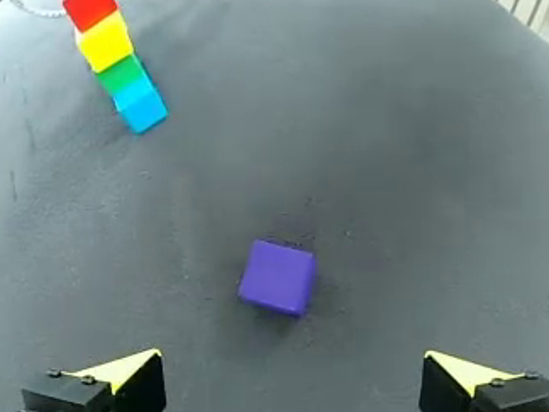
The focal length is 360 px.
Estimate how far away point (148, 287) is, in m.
0.209
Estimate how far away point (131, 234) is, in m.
0.223
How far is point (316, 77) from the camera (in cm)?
25.2
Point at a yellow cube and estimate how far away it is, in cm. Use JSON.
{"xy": [102, 44], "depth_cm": 18.5}
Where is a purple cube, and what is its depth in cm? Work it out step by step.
Pixel: (280, 273)
Opposite edges: (246, 270), (310, 286)
Size in pixels = sqrt((310 - 246)^2 + (286 - 270)^2) = 66 px
Actual size ≈ 3.3 cm
Depth = focal length * actual size / size in pixels = 360 * 3.3 / 66 = 18.0 cm
